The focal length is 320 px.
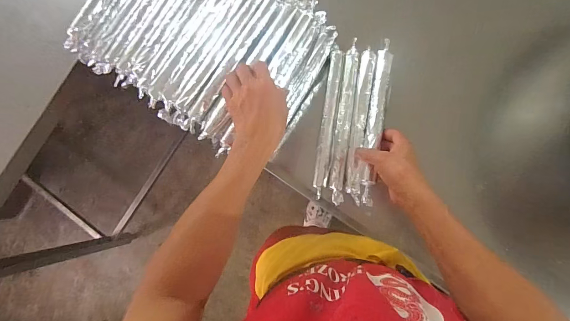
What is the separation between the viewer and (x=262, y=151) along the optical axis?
450 millimetres

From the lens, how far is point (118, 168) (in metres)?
1.513

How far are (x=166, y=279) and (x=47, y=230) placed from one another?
4.949ft

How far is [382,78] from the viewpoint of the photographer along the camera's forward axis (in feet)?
1.850

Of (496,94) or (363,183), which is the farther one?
(496,94)

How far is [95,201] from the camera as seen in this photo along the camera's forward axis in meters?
1.483

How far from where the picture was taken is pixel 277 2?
551 mm

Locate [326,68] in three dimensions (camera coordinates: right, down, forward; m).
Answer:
(0.079, -0.177, 0.607)

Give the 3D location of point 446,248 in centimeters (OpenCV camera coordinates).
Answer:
(20.4, 11.1, 39.9)

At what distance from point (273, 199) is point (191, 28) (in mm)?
924

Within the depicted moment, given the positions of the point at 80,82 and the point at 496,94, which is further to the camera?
the point at 80,82

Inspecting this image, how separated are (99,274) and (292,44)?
4.714ft

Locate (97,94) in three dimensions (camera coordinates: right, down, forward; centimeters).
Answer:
(-85.0, -29.8, 143.0)

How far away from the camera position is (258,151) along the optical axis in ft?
1.470

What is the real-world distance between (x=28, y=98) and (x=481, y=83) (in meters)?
1.521

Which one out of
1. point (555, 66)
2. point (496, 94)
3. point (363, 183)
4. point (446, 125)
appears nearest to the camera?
point (363, 183)

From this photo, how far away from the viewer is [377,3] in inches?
33.34

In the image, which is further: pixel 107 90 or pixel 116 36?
pixel 107 90

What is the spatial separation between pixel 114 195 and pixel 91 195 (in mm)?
98

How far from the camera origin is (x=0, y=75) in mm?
1098

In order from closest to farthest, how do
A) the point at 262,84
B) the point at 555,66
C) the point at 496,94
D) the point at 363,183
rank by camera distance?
the point at 262,84 < the point at 363,183 < the point at 555,66 < the point at 496,94

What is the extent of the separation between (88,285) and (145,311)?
1381mm

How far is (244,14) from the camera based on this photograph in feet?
1.803
